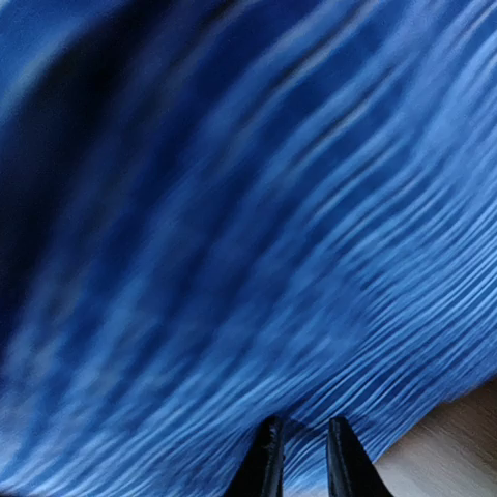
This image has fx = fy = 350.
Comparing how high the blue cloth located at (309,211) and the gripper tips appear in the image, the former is higher.
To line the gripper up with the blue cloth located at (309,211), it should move 0.0 centimeters to the right and 6.6 centimeters up.
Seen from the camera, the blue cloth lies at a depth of 6.6 centimeters.
